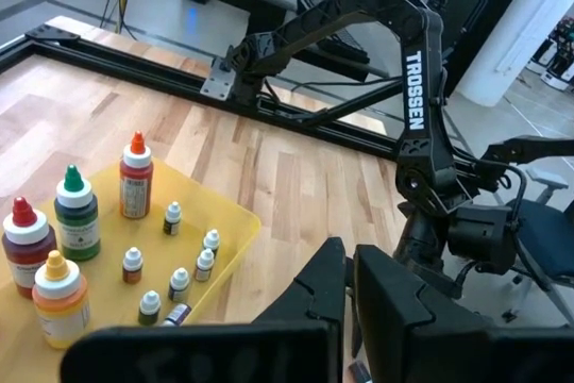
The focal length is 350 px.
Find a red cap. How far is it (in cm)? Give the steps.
Pixel: (24, 218)
Edge pixels: (24, 199), (24, 226)
Apparent span = 226 − 199 = 27 px
Actual span ≈ 2.2 cm
Distance = focal length × actual span ÷ apparent span = 350 × 2.2 ÷ 27 = 28.5 cm
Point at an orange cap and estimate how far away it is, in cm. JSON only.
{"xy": [138, 149], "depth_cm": 37.6}
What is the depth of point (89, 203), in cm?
33.0
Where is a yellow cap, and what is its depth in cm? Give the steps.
Pixel: (57, 267)
Edge pixels: (56, 250), (56, 280)
Apparent span = 280 − 250 = 30 px
Actual span ≈ 2.3 cm
Distance = focal length × actual span ÷ apparent span = 350 × 2.3 ÷ 30 = 26.8 cm
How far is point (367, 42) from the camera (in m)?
1.10
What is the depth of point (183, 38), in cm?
279.6
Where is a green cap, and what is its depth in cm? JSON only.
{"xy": [74, 185], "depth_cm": 31.2}
